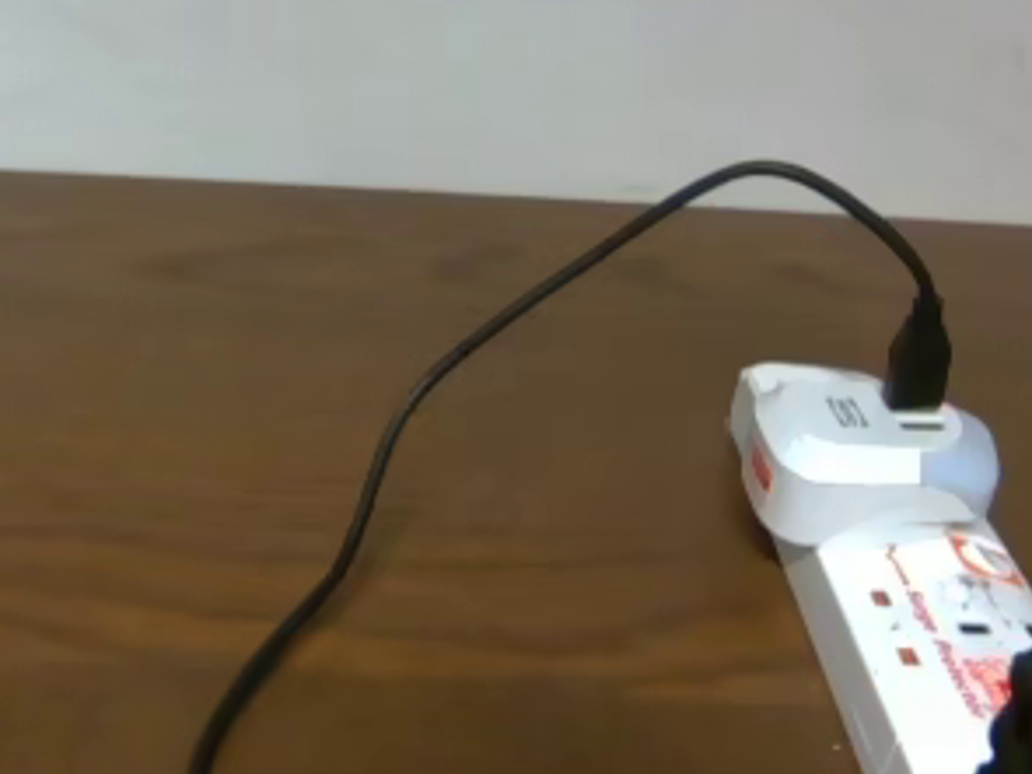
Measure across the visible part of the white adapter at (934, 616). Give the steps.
Actual size ≈ 6.3 cm
Edge pixels: (823, 662), (1024, 580)
Size in the image = √((1024 - 823)² + (662 - 580)²) = 217 px
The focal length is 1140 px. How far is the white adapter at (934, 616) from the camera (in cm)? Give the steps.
Depth = focal length × actual size / size in the image = 1140 × 6.3 / 217 = 33.1 cm
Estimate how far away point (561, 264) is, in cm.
54.9
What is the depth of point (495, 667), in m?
0.325
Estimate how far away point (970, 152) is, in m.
0.607
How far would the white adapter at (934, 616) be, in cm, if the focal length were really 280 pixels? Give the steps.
Depth = focal length × actual size / size in the image = 280 × 6.3 / 217 = 8.1 cm
